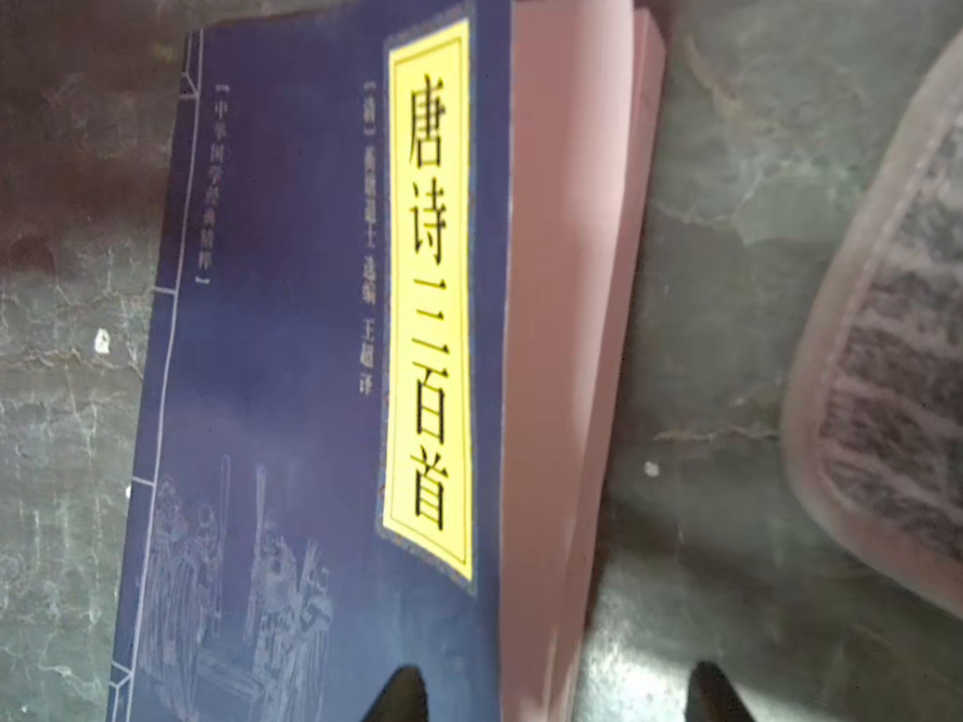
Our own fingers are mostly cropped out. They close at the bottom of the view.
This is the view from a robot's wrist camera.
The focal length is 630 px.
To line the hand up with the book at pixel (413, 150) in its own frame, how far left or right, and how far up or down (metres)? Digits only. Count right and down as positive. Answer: -0.029, -0.067
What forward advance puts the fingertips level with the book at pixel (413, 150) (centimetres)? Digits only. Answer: 6.3
